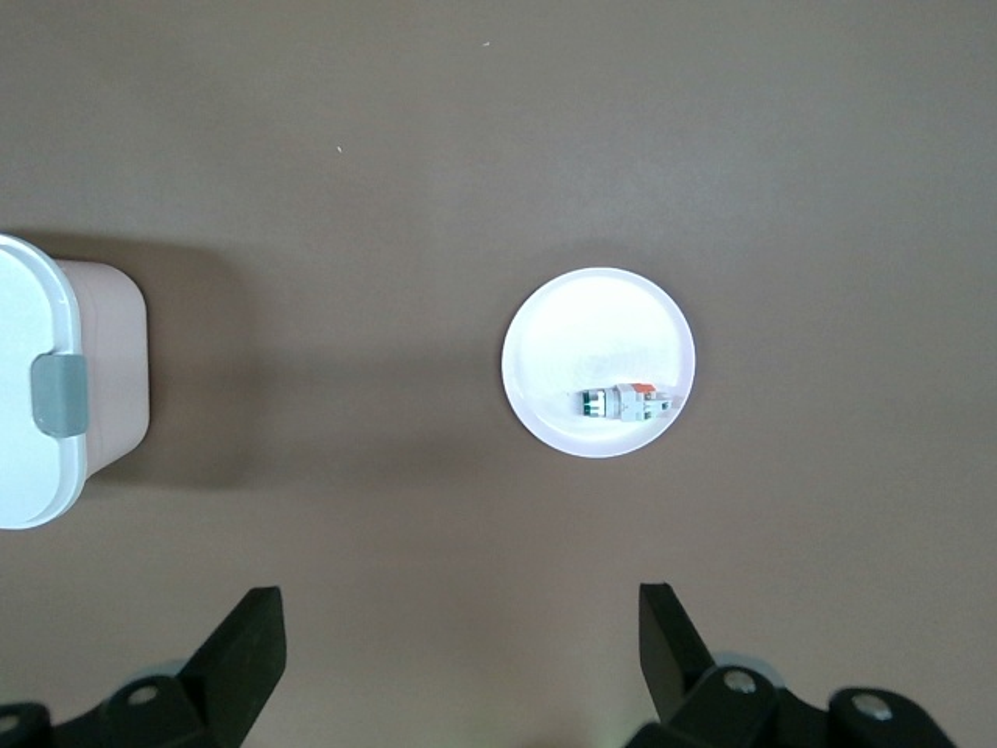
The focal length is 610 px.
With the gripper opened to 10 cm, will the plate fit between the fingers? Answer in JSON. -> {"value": false}
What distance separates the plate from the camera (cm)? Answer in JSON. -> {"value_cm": 58.1}
